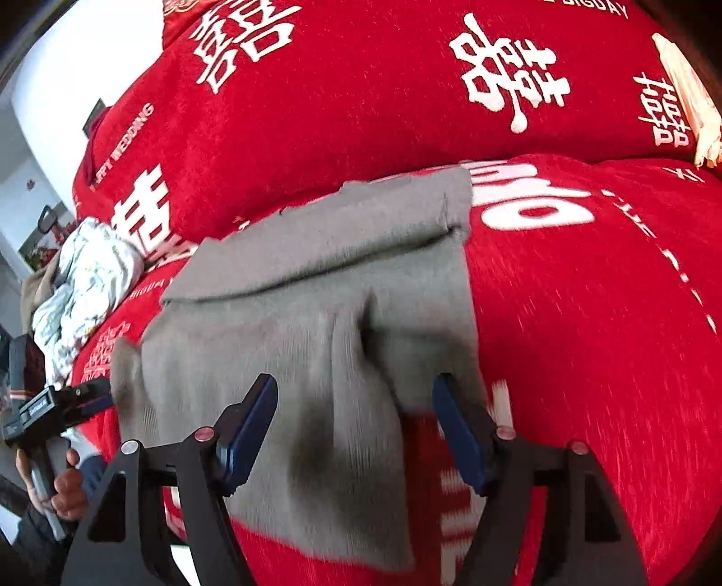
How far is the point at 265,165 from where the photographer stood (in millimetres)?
412

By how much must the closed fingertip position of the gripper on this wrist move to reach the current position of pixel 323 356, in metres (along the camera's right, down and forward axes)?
(-0.019, -0.007, 0.040)

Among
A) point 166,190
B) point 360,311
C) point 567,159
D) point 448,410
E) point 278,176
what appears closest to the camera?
point 448,410

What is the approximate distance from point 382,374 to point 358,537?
9.2 cm

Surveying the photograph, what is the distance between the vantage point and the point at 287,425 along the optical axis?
0.15 m

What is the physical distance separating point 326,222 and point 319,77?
0.856 feet

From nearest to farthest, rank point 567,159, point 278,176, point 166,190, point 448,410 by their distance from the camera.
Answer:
1. point 448,410
2. point 567,159
3. point 278,176
4. point 166,190

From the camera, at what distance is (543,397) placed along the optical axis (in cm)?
11.3

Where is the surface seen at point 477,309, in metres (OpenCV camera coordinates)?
(0.080, 0.001, 0.165)

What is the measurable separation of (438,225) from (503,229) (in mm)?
68

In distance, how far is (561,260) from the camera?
0.16 meters

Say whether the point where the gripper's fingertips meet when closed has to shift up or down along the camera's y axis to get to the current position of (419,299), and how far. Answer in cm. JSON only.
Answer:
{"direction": "up", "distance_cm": 4.2}

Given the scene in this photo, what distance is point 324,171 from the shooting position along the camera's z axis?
0.41 m

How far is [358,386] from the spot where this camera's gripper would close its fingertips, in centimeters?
1.5

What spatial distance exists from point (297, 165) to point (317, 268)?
0.876 ft

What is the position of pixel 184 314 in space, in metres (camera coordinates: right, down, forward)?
(-0.209, 0.008, 0.296)

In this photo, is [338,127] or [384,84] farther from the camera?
[338,127]

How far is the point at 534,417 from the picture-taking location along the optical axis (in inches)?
4.31

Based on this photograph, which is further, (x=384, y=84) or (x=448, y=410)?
(x=384, y=84)

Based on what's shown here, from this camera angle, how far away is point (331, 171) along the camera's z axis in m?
0.41

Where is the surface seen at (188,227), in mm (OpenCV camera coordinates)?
(-379, -187, 536)

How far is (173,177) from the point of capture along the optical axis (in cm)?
49.6

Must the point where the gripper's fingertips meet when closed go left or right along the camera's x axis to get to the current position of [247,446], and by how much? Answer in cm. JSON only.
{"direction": "left", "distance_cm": 3.5}

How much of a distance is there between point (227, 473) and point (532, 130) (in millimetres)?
482

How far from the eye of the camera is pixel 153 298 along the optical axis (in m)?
0.51

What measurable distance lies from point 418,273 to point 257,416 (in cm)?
14.5

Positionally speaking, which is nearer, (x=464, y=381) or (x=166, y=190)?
(x=464, y=381)
